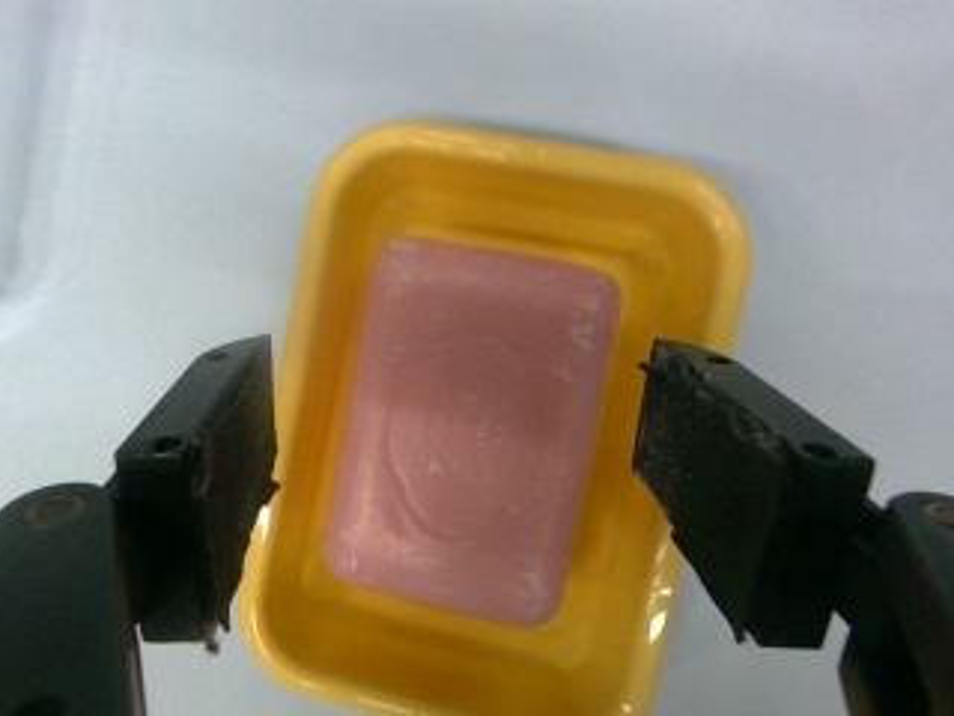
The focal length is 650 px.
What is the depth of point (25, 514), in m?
0.067
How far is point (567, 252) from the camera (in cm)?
16.0
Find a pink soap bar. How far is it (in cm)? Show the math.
Location: (493, 320)
Endpoints: (434, 604), (504, 253)
Apparent size = sqrt((504 - 434)^2 + (604 - 253)^2) = 358 px
Physical size: about 7.6 cm
Distance = focal length * physical size / apparent size = 650 * 7.6 / 358 = 13.8 cm
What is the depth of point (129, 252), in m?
0.187
